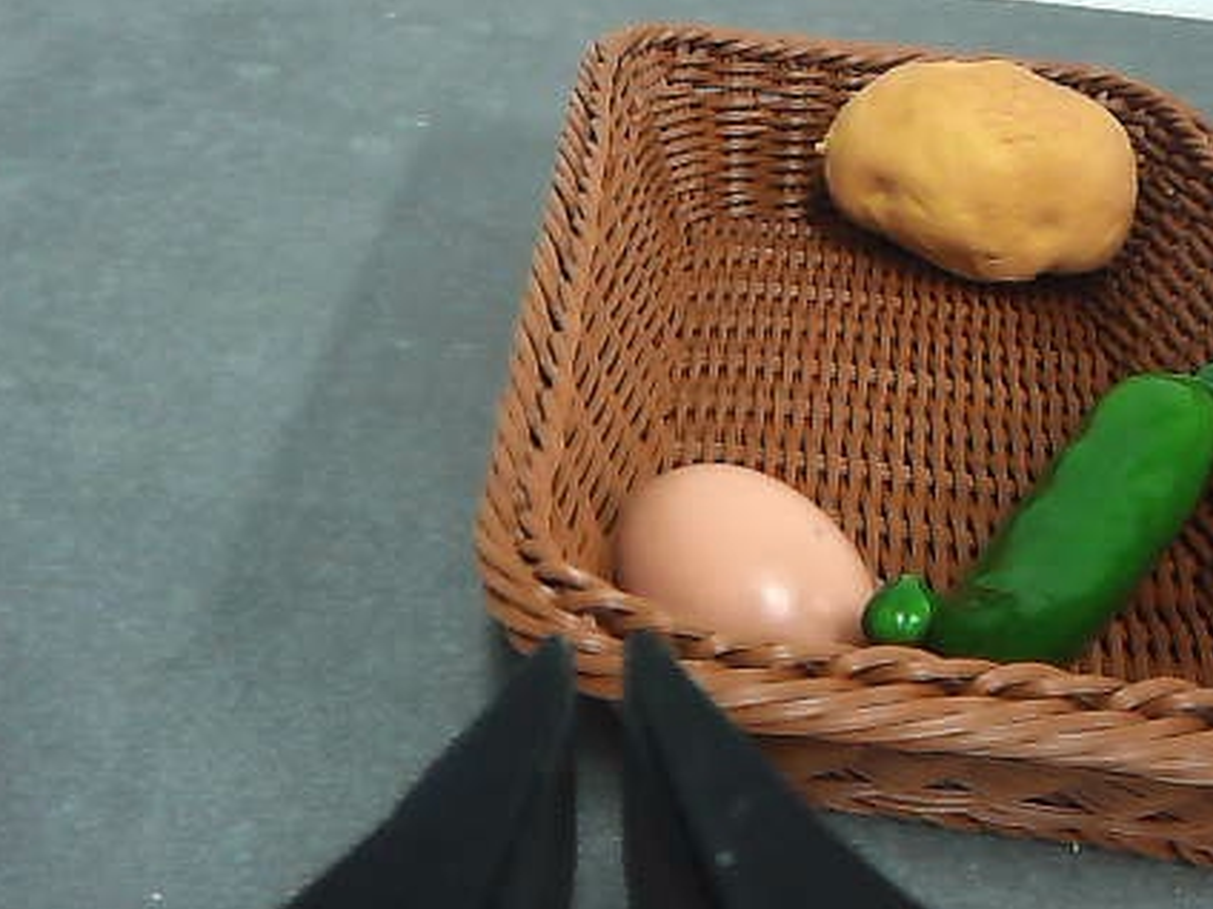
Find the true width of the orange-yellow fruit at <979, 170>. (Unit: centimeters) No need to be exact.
6 cm
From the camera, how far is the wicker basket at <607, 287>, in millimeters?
312 mm
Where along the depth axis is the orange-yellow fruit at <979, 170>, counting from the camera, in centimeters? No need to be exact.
37 cm
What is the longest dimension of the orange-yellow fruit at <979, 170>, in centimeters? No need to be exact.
9 cm
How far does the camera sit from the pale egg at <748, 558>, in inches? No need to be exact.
9 in
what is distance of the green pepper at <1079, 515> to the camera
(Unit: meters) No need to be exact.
0.27 m
